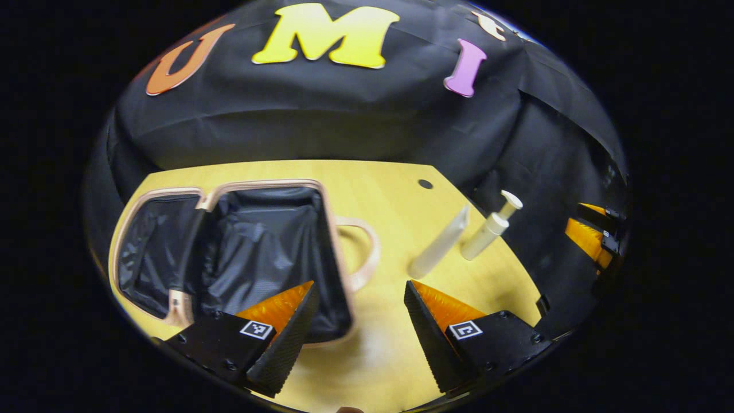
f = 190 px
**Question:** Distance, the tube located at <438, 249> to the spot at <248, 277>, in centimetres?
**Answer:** around 29.5 centimeters

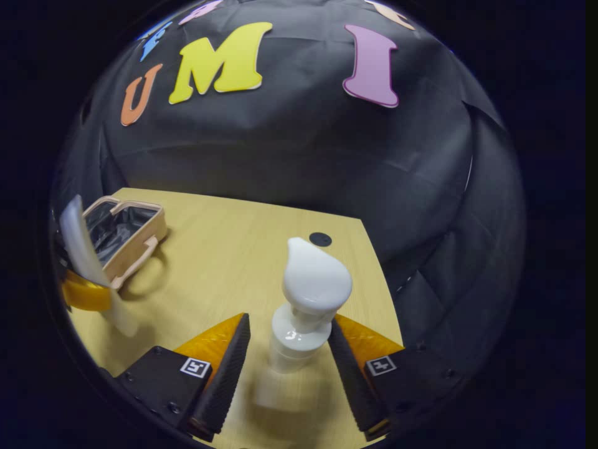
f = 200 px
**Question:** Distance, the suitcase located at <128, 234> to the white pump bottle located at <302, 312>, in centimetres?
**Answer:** around 46.0 centimeters

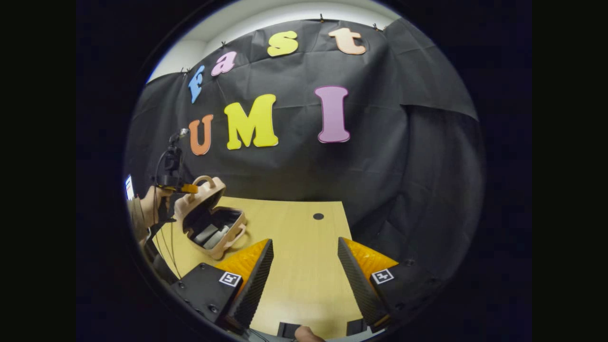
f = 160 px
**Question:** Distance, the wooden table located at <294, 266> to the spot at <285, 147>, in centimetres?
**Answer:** around 60.2 centimeters

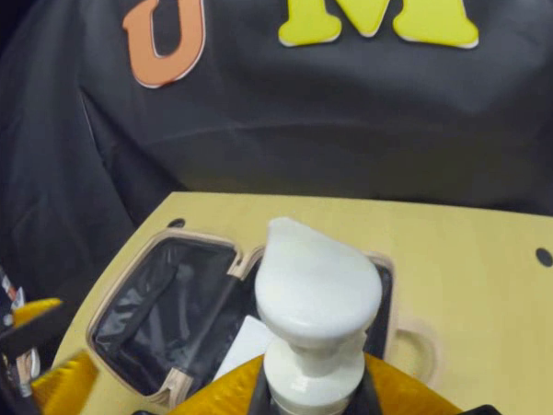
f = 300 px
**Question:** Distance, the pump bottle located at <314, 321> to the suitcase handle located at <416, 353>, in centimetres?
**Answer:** around 33.0 centimeters

